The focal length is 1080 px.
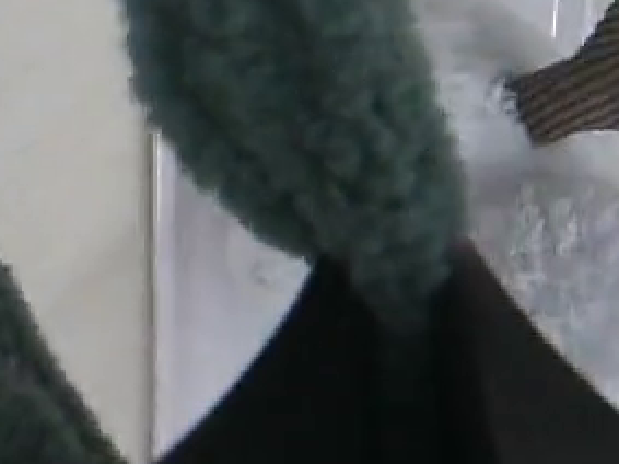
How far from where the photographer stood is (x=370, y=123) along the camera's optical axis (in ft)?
0.381

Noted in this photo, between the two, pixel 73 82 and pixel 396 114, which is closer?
pixel 396 114

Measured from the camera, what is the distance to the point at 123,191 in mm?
382

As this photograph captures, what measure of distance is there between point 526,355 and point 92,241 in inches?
12.13

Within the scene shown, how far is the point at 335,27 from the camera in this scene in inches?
4.67

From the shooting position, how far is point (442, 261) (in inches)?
4.34

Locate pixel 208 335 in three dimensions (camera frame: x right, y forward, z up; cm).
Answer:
(-3.9, 43.1, -3.9)

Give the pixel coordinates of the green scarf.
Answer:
(270, 29)

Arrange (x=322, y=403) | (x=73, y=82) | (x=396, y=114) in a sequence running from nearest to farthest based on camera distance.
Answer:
1. (x=322, y=403)
2. (x=396, y=114)
3. (x=73, y=82)

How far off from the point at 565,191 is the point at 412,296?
0.648 feet

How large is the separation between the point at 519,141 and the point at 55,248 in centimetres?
16.6

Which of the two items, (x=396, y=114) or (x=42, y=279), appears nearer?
(x=396, y=114)

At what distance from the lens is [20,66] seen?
343mm

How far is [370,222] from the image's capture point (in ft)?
0.377

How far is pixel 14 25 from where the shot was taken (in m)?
0.336

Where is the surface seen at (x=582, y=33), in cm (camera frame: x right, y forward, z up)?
(12.1, 46.6, 8.7)

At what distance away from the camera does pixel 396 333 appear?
10.6 cm
